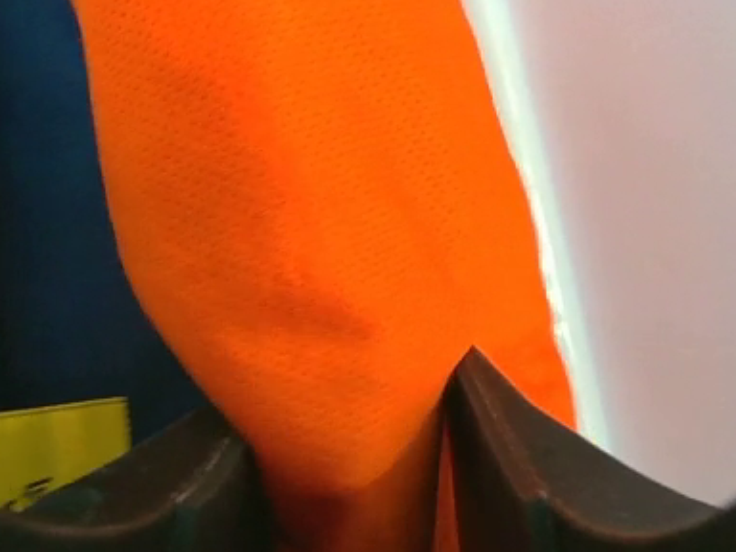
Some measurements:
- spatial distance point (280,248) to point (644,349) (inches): 6.1
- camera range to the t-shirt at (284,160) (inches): 3.6
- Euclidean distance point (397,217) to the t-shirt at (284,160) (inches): 0.7
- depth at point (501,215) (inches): 4.8
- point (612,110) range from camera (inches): 8.2
